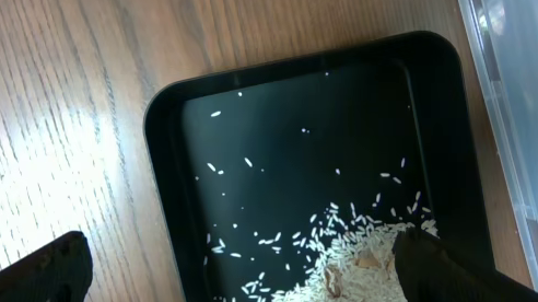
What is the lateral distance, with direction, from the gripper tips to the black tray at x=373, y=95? Roughly 9.1 centimeters to the right.
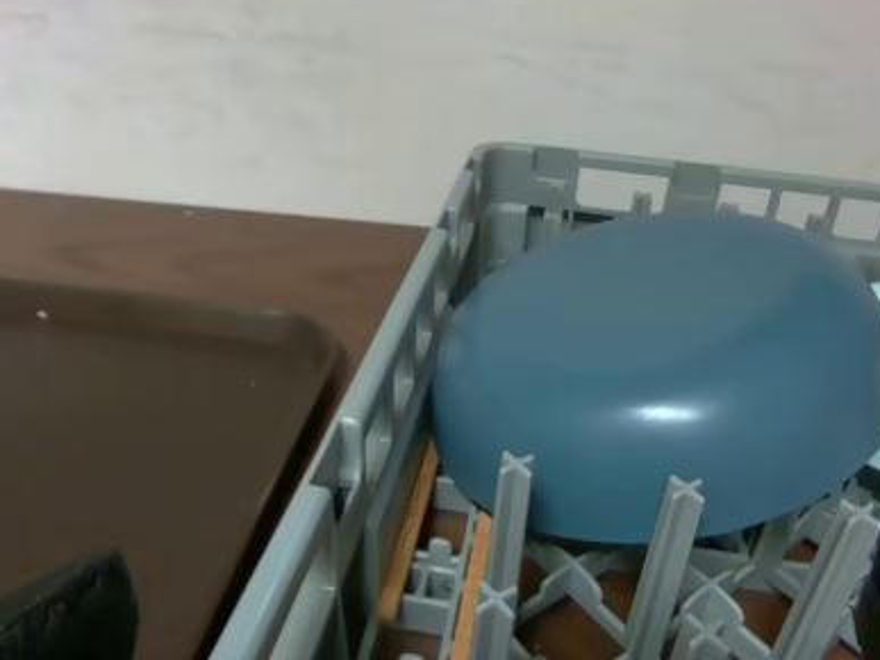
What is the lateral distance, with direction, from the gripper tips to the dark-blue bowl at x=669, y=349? Roughly 6.4 centimeters to the right.
